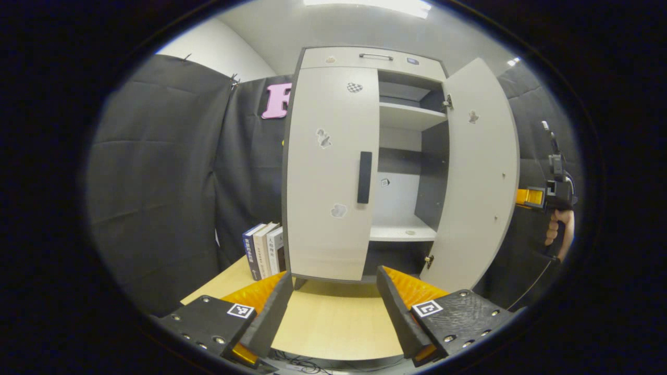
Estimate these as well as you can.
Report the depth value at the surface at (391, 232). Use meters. 0.593 meters
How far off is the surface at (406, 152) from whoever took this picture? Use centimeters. 74.9 centimeters
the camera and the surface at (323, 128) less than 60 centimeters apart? Yes
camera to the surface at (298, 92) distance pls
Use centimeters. 45.8 centimeters
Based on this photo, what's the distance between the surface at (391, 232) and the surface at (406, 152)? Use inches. 17.7 inches
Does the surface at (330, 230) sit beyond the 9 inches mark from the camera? Yes
